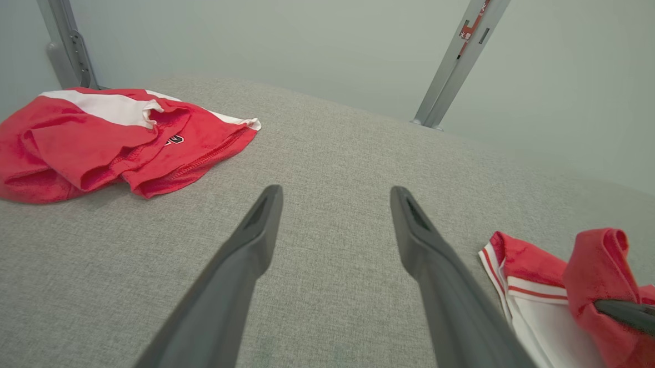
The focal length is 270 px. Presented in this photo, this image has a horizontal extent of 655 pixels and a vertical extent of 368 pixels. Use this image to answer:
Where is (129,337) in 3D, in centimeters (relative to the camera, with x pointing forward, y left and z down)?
(16.6, 12.5, 9.7)

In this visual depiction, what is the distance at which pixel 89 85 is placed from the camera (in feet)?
2.526

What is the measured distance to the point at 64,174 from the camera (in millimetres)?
199

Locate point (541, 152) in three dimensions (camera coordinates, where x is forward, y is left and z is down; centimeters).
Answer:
(77.0, -62.3, -9.1)

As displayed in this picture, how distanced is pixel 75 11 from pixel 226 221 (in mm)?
893

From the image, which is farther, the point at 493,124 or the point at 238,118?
the point at 493,124

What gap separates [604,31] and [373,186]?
0.707 meters

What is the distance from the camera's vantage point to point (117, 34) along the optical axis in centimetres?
70.7

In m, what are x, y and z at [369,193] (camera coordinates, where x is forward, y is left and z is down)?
(0.289, -0.045, 0.010)

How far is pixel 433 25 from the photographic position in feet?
1.970

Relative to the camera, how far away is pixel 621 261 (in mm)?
166

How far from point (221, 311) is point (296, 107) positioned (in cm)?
36.5

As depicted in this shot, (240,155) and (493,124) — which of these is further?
(493,124)

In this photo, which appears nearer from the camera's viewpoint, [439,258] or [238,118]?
[439,258]

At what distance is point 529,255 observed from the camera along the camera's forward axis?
23.8 cm

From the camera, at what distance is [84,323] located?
6.53 inches

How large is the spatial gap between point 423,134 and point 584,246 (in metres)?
0.284

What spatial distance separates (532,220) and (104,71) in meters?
1.103

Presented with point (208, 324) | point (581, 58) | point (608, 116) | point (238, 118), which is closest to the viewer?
point (208, 324)

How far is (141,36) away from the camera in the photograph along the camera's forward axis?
0.703m

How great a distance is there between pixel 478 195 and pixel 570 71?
1.873 feet

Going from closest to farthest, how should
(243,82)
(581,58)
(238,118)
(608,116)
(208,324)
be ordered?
1. (208,324)
2. (238,118)
3. (243,82)
4. (581,58)
5. (608,116)

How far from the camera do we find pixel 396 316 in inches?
8.17
